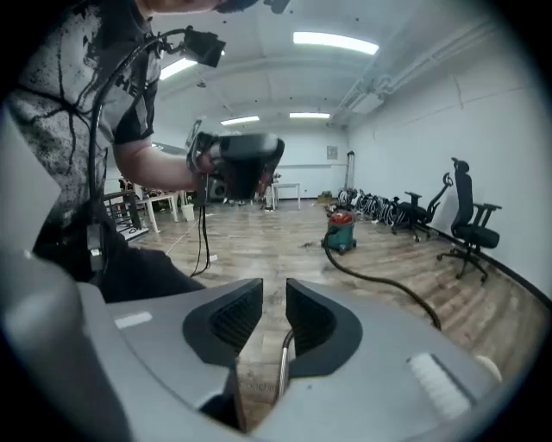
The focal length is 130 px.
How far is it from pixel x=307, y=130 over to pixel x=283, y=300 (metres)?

5.40

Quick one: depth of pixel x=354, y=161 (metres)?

4.13

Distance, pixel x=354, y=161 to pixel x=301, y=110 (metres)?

2.62

